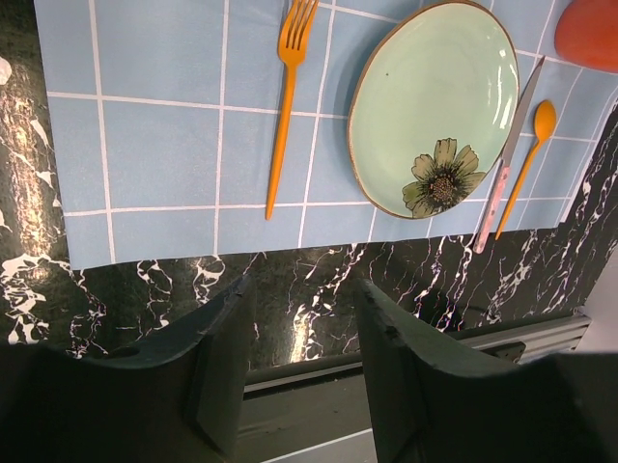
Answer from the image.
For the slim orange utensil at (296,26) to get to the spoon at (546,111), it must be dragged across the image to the right.
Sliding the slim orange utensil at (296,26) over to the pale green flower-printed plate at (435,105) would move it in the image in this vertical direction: down.
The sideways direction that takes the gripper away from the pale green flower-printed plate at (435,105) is left.
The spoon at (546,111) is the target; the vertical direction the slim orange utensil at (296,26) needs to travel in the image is down.
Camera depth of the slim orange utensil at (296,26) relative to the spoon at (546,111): closer.
